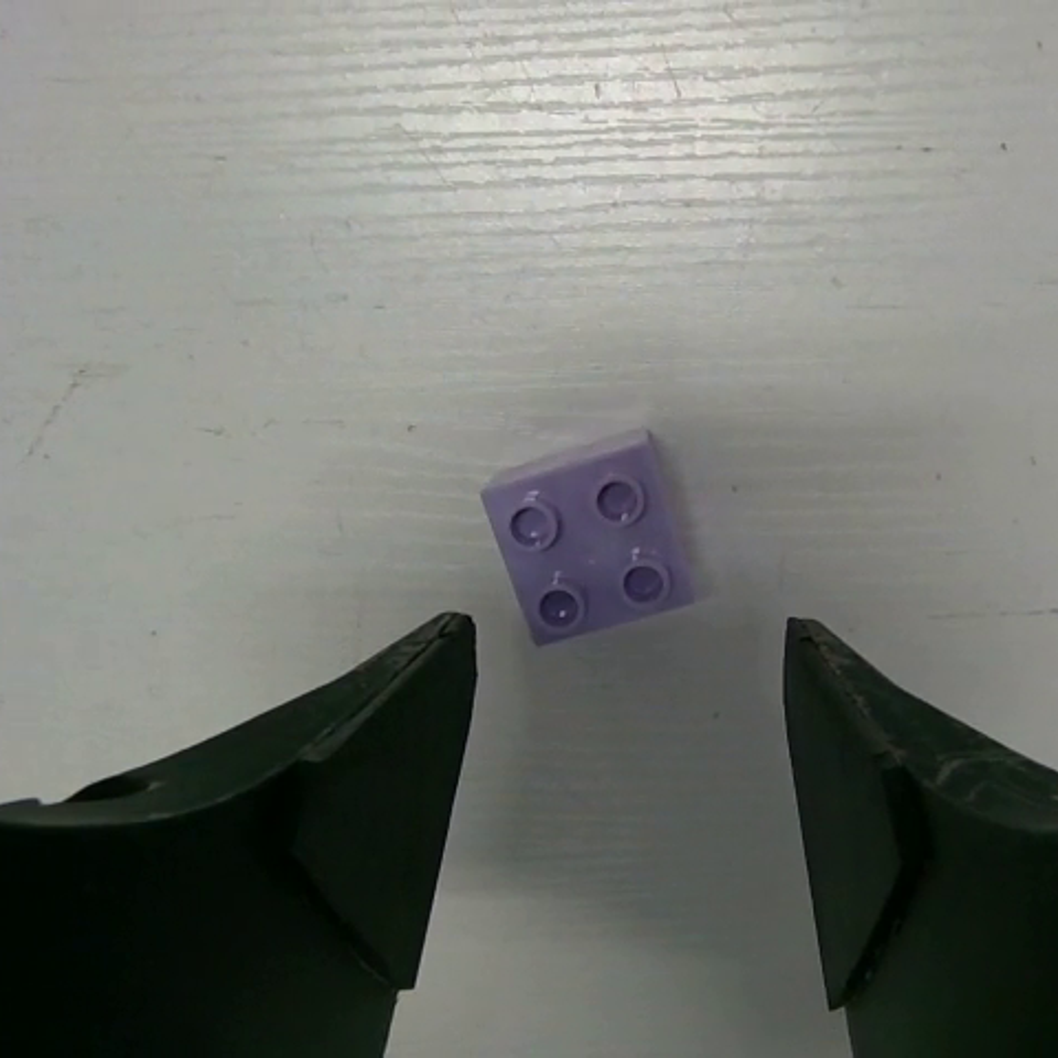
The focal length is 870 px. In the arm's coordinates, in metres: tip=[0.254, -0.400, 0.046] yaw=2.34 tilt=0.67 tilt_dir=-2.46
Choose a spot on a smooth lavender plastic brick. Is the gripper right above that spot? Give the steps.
Smooth lavender plastic brick: pixel (580, 516)
Where the gripper would land: (623, 613)
Offset right in the image ≈ -0.007 m
Offset up in the image ≈ 0.018 m
Image right, in the arm's axes = (cos(yaw), sin(yaw)) = (cos(2.34), sin(2.34)) = (-0.696, 0.718)
Image up, in the arm's axes = (-sin(yaw), cos(yaw)) = (-0.718, -0.696)
Move = offset right × image right + offset up × image up = -0.007 × (-0.696, 0.718) + 0.018 × (-0.718, -0.696) = (-0.008, -0.018) m
Target = tip + move = (0.254, -0.400) + (-0.008, -0.018) = (0.246, -0.418) m
Length of the move = √((-0.008)² + (-0.018)²) = 0.01970 m
Lined up (within 0.02 m)? 0.01970 < 0.02, so yes
